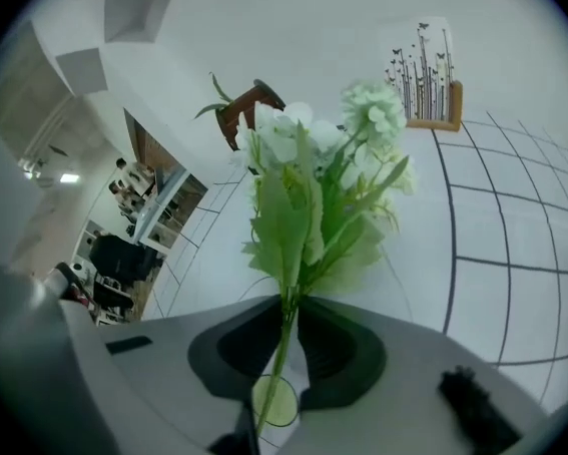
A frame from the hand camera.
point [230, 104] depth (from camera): 8.7 in
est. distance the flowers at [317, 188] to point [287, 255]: 1.9 in
